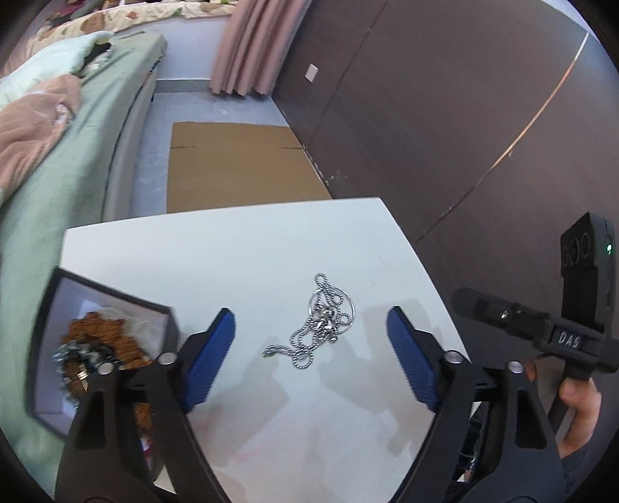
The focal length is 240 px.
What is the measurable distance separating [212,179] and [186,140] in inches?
12.35

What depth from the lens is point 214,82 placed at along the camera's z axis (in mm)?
1124

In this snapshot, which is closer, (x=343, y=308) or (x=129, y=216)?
(x=343, y=308)

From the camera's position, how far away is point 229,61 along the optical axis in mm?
1021

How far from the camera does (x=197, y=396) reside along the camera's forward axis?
0.212ft

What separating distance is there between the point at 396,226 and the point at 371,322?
0.555 feet

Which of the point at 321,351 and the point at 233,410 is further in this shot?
the point at 321,351

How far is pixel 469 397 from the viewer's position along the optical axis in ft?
0.161

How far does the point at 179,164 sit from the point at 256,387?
95.3 centimetres

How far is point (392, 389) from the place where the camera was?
0.681 feet

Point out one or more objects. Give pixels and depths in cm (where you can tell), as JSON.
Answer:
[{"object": "green sheet", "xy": [77, 155]}, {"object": "white table", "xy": [271, 252], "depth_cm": 24.7}, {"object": "black open jewelry box", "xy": [50, 321]}, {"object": "tangled silver chain necklace", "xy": [321, 321]}, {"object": "dark panelled wall", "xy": [445, 116], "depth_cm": 54.1}]

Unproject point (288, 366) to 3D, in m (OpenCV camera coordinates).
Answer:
(-0.019, 0.103, 0.189)

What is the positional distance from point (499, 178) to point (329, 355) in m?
0.596

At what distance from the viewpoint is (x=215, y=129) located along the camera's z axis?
1.047 m

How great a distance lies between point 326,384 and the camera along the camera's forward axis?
19.1 cm

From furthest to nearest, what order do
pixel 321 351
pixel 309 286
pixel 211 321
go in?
pixel 309 286
pixel 321 351
pixel 211 321

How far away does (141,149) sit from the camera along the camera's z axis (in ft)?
2.632

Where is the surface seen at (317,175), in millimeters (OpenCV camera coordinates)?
(37, -352, 1114)
